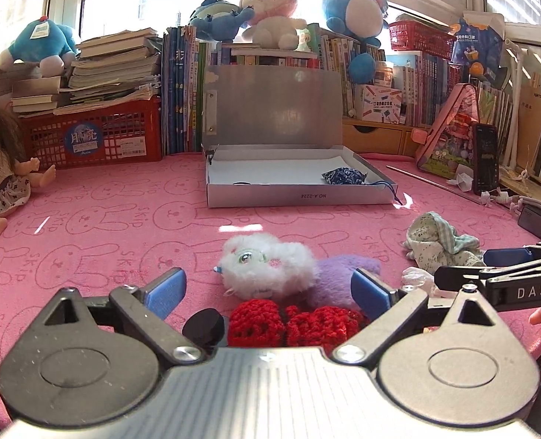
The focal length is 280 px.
From the spot at column 266, row 263, how far is the black round disc at column 203, row 326? Reply in plain English. 6.8 cm
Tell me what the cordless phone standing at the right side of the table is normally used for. It is normally used for making and receiving phone calls.
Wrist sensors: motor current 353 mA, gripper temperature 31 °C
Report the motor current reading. 353 mA
What's the depth to point column 324, row 142? Reply in plain English. Point column 324, row 142 sits about 60.1 cm away.
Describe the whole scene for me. A gripper reaches over a table with a pink patterned cover, with fluffy white, purple and red textured items just beyond it. An open white box sits farther back on the table. Behind it are rows and stacks of books, red baskets and several plush toys in front of bright windows.
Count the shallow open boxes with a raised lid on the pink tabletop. There is one shallow open box with a raised lid on the pink tabletop.
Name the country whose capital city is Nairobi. Nairobi is the capital city of Kenya.
I want to know how far the spot at column 266, row 263 is from the camera. Reply in plain English. Estimated at 21.2 cm.
